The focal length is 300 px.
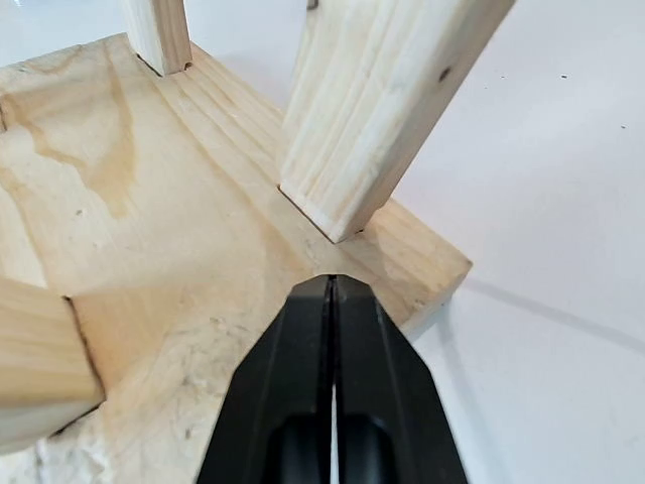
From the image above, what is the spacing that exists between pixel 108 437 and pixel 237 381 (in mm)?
48

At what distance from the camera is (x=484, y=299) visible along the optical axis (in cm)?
11.9

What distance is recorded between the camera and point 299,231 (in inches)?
4.45

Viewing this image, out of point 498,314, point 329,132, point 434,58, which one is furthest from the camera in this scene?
point 498,314

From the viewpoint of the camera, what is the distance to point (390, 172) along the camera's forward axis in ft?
0.302

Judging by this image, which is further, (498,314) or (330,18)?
(498,314)

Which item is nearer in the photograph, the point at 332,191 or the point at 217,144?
the point at 332,191

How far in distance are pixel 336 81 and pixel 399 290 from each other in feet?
0.215

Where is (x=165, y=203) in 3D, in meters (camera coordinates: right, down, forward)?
(-0.064, -0.024, 0.120)

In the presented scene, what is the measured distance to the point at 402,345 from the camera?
0.216 feet

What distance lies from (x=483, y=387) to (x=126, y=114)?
0.196 m

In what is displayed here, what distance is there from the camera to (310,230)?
4.47 inches

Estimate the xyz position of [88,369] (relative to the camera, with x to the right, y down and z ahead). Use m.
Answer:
(-0.066, 0.029, 0.084)

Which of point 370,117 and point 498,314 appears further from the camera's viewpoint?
point 498,314

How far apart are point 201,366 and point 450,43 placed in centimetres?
10.4

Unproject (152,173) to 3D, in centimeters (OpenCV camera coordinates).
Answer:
(-7.4, -3.8, 12.9)

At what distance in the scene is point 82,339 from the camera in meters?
0.090

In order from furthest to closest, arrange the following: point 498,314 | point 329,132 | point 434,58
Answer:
point 498,314
point 329,132
point 434,58

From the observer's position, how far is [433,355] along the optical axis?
0.108m

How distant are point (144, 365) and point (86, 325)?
0.025m

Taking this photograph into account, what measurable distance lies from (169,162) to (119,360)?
0.277 feet

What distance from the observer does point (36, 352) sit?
0.074 m

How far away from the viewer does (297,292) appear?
0.084 meters
